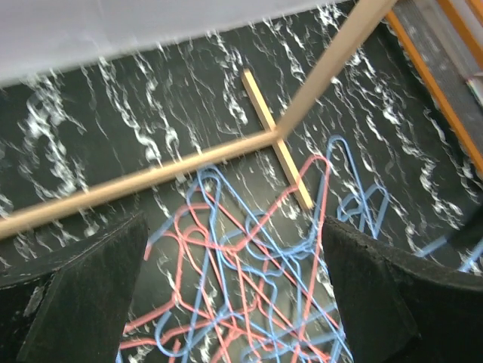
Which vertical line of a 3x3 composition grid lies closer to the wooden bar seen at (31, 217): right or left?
Left
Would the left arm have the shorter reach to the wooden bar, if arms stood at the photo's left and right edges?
Yes
